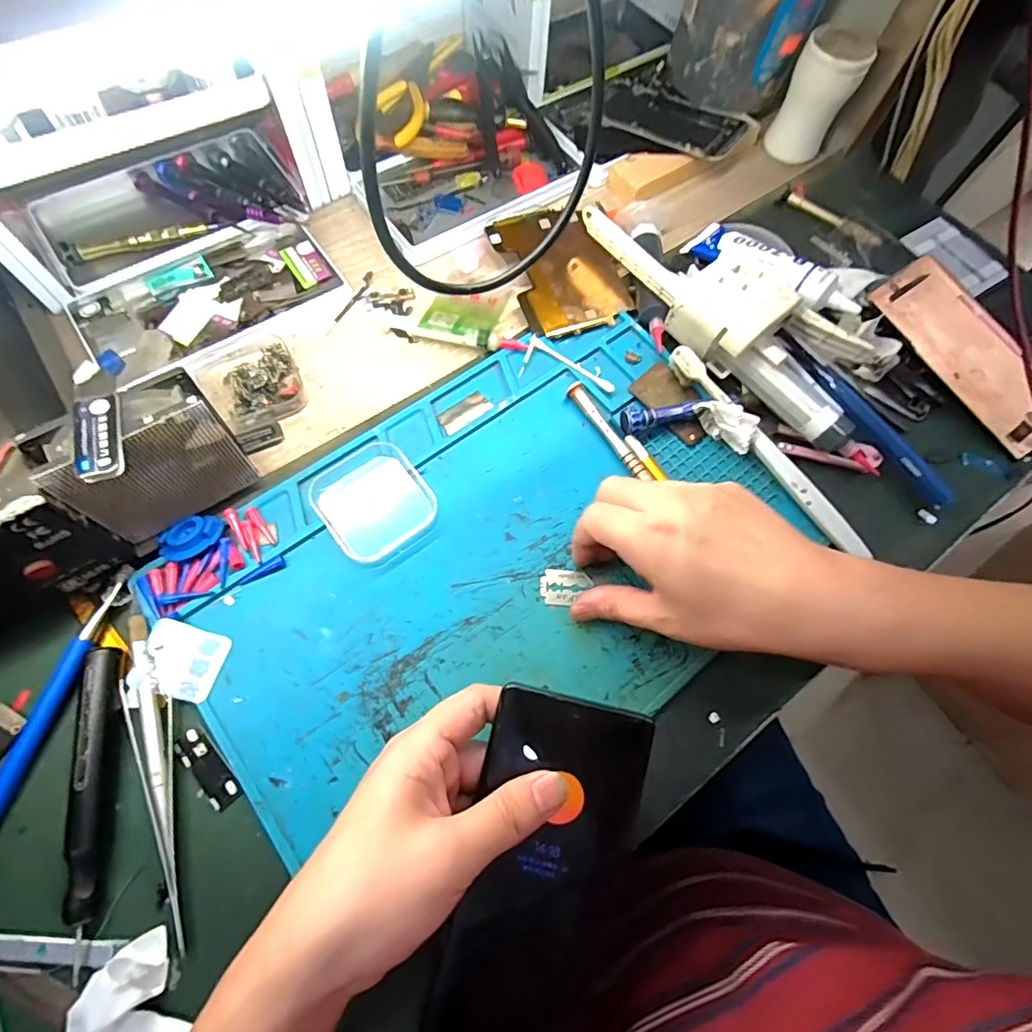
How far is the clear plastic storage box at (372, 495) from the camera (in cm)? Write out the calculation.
Edge pixels: (332, 537), (422, 475)
Real size parallel to the image plane ≈ 6.8 cm
Size in the image = √((422 - 332)² + (537 - 475)²) = 109 px
Focal length ≈ 530 px
Depth = focal length × real size / size in the image = 530 × 6.8 / 109 = 33.1 cm
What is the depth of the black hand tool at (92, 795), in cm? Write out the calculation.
Edge pixels: (105, 648), (73, 981)
Real size parallel to the image plane ≈ 16.4 cm
Size in the image = √((105 - 73)² + (981 - 648)²) = 335 px
Depth = focal length × real size / size in the image = 530 × 16.4 / 335 = 25.9 cm
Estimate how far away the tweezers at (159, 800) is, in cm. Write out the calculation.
Edge pixels: (123, 677), (185, 951)
Real size parallel to the image plane ≈ 14.1 cm
Size in the image = √((185 - 123)² + (951 - 677)²) = 281 px
Depth = focal length × real size / size in the image = 530 × 14.1 / 281 = 26.6 cm
